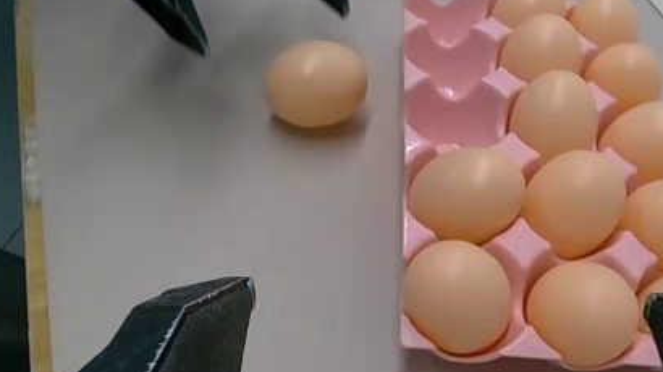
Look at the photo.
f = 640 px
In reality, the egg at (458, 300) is 4.2 cm wide.
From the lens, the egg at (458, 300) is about 22.4 cm away.
